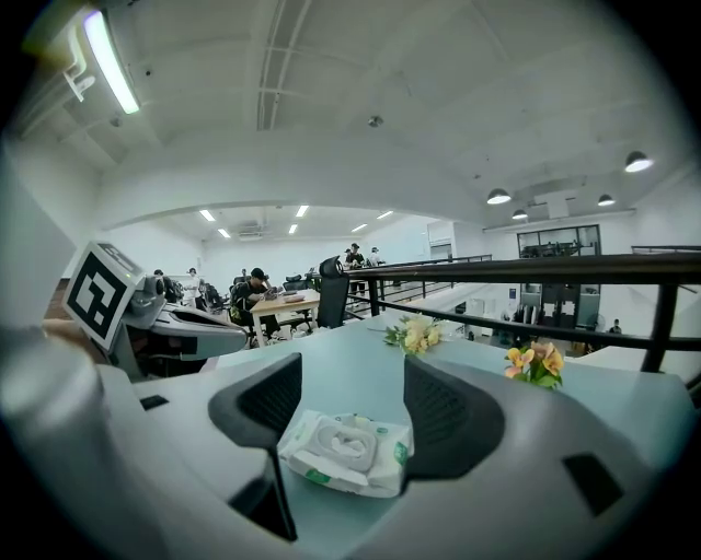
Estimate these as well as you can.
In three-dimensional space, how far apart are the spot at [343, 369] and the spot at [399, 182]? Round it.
About 11 ft.
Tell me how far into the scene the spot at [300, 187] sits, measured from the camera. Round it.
About 7 ft.
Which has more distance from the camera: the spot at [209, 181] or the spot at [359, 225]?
The spot at [359, 225].
